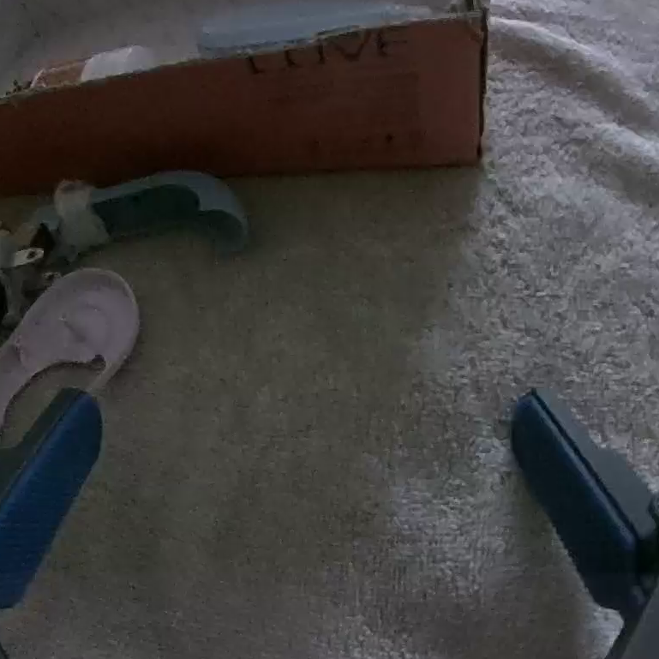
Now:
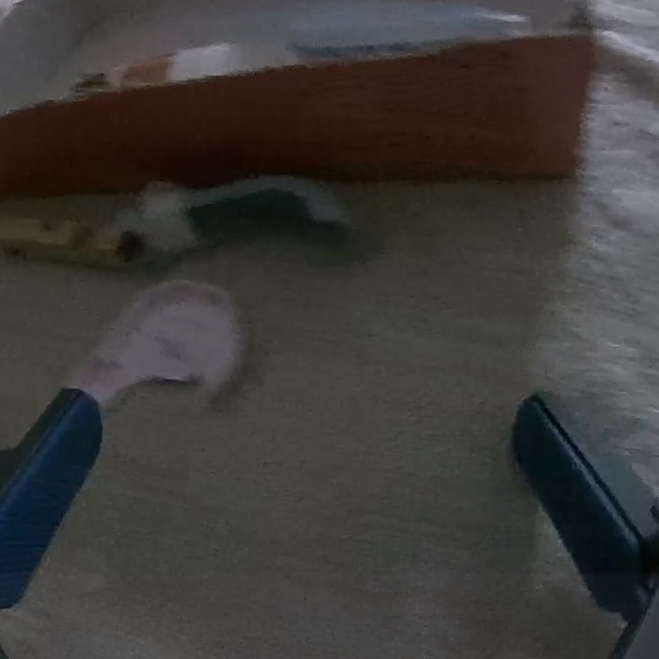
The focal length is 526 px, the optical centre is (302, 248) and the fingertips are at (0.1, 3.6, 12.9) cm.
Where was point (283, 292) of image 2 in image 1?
[181, 282]
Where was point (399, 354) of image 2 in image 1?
[287, 342]
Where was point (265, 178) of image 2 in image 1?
[168, 174]
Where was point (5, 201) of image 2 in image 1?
out of view
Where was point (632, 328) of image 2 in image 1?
[531, 316]
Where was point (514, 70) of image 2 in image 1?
[405, 57]
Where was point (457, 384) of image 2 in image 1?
[343, 373]
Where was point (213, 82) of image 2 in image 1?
[119, 81]
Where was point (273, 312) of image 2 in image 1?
[173, 302]
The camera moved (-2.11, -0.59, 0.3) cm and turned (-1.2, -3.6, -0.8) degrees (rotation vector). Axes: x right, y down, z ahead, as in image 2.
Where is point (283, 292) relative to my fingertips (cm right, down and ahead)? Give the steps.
Match in image 1: (181, 282)
Lens distortion: small
With the camera's turn undone = (181, 282) rotated by (1.2, 3.6, 0.8) degrees = (215, 269)
Parallax in x = 215 - 283 = -68 px
Pixels from centre = 215 - 302 = -87 px
Depth = (focal length · move right - pixels from centre · move ahead) / parallax = (526 · (-2.11) - (-87) · 0.3) / (-68) = (-1109.86 - (-26.1)) / (-68) = -1083.76 / (-68) = 15.9 cm
Right of the camera = (x - centre x) · depth / focal length = (283 - 302) · 15.9 / 526 = -0.6 cm
Down from the camera = (y - centre y) · depth / focal length = (292 - 248) · 15.9 / 526 = 1.3 cm
Offset = (right, down, depth) - fingertips = (-0.6, 1.3, 15.9) - (0.1, 3.6, 12.9) = (-0.7, -2.3, 3.0) cm
If I closed now, would that point be between the fingertips? no
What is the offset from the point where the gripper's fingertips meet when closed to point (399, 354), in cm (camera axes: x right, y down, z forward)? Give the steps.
Match in image 1: (287, 342)
Lens distortion: small
With the camera's turn undone = (287, 342) rotated by (1.2, 3.6, 0.8) degrees = (319, 331)
Parallax in x = 319 - 399 = -80 px
Pixels from centre = 319 - 302 = 17 px
Depth = (focal length · move right - pixels from centre · move ahead) / parallax = (526 · (-2.11) - 17 · 0.3) / (-80) = (-1109.86 - 5.1) / (-80) = -1114.96 / (-80) = 13.9 cm
Right of the camera = (x - centre x) · depth / focal length = (399 - 302) · 13.9 / 526 = 2.6 cm
Down from the camera = (y - centre y) · depth / focal length = (354 - 248) · 13.9 / 526 = 2.8 cm
Offset = (right, down, depth) - fingertips = (2.6, 2.8, 13.9) - (0.1, 3.6, 12.9) = (2.5, -0.8, 1.0) cm
If I closed now, would that point be between the fingertips? maybe
